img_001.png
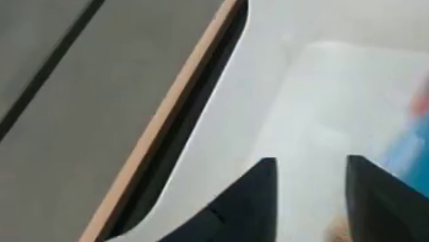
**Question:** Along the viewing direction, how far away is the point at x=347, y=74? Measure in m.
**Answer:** approximately 0.22 meters

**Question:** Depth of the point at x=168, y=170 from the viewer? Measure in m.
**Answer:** approximately 0.24 meters

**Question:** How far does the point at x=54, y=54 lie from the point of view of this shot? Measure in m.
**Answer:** approximately 1.80 meters

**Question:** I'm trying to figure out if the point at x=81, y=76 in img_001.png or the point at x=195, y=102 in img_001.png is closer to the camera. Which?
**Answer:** the point at x=195, y=102 in img_001.png

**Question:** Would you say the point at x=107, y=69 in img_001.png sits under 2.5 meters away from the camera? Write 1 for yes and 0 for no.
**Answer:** 1

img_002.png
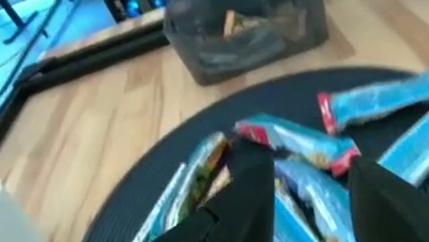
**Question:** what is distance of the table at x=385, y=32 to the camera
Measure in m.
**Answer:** approximately 0.45 meters

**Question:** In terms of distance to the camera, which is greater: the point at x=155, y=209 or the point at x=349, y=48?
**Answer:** the point at x=349, y=48

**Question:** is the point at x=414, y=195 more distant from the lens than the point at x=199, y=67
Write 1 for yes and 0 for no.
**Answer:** 0

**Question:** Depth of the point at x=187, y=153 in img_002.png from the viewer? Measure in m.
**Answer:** approximately 0.42 meters

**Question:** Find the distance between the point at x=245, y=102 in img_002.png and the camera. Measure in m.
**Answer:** approximately 0.45 meters

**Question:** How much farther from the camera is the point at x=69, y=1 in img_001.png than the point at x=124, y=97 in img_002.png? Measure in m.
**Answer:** 1.37 meters

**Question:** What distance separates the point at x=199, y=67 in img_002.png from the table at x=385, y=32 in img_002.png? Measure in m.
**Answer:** approximately 0.23 meters

